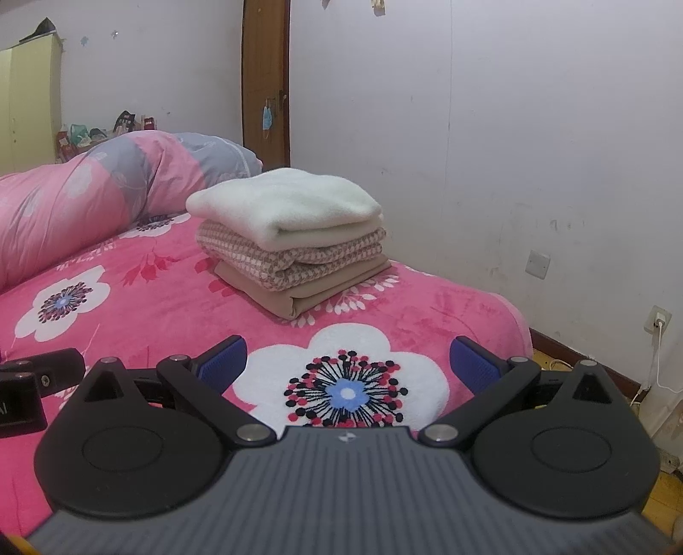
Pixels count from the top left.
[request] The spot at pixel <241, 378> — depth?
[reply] about 13.2 inches
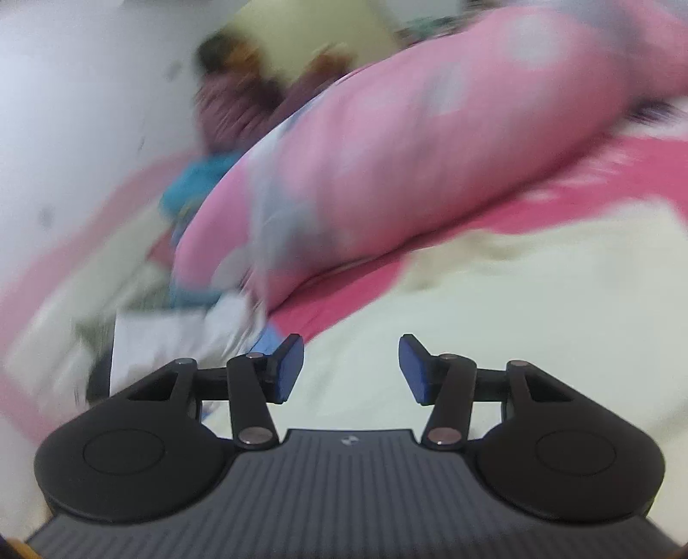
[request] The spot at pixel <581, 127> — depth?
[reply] about 12.8 inches
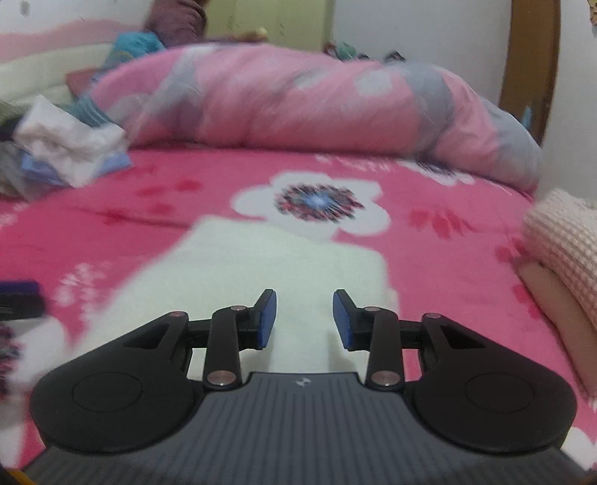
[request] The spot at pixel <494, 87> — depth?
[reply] about 71.4 inches
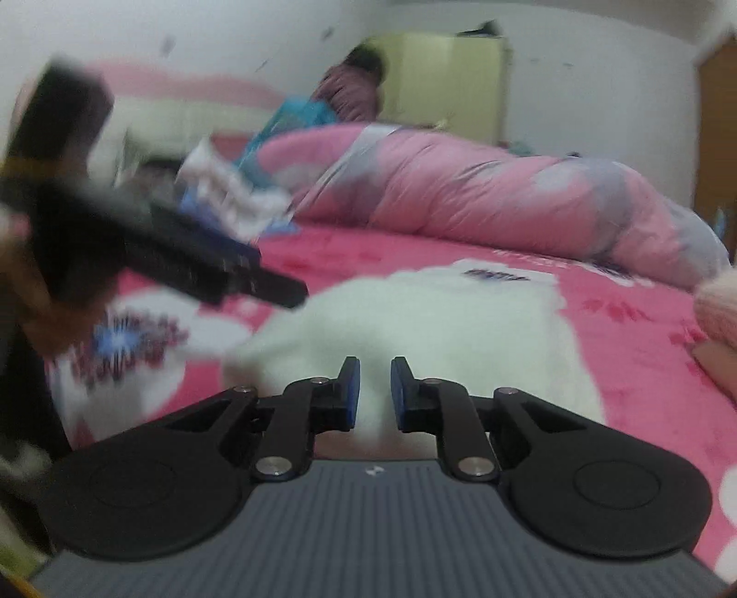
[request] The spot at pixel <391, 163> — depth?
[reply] about 29.4 inches
